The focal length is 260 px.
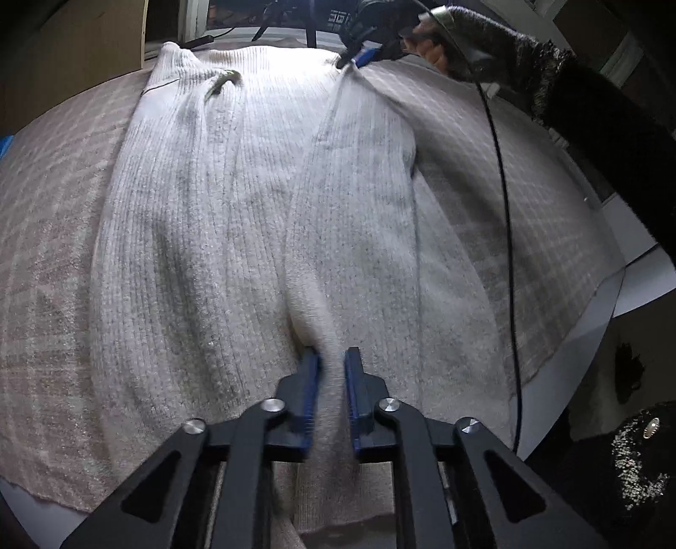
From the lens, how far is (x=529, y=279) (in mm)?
236

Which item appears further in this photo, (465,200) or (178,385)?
(465,200)

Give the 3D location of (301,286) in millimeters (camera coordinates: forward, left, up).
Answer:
(139, 18, 0)

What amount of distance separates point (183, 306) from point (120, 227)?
7.1 cm

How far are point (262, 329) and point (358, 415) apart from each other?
0.068m

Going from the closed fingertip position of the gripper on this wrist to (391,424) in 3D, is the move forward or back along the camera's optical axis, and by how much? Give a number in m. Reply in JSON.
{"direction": "back", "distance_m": 0.058}

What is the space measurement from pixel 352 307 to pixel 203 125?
179 millimetres

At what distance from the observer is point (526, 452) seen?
0.150 meters

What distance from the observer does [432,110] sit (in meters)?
0.362

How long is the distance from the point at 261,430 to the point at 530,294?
0.286 metres

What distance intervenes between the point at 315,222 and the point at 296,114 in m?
0.153

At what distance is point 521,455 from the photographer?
14.7cm

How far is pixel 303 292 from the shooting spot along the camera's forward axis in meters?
0.137

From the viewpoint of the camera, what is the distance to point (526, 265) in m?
0.245

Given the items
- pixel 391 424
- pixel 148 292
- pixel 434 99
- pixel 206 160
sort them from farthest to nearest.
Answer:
pixel 434 99 > pixel 206 160 > pixel 148 292 > pixel 391 424

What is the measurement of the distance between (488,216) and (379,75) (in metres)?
0.367

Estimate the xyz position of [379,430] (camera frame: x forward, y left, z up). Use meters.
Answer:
(0.072, -0.014, -0.045)

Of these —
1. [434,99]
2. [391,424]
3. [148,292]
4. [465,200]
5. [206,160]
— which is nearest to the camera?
[391,424]

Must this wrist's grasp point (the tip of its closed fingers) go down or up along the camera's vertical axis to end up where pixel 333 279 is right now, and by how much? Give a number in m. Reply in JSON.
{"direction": "up", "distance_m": 0.039}

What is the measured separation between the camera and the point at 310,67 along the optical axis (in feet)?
0.954

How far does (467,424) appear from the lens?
65mm

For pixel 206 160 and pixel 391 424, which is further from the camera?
pixel 206 160

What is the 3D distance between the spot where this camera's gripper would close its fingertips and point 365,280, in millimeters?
50

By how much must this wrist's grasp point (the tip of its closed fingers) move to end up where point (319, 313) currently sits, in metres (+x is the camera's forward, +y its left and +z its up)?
(0.003, 0.008, 0.021)

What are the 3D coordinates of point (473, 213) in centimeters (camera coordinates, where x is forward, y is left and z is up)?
(24.7, -15.2, 8.0)

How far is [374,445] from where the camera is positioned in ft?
0.217

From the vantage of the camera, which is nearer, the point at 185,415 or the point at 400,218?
the point at 185,415
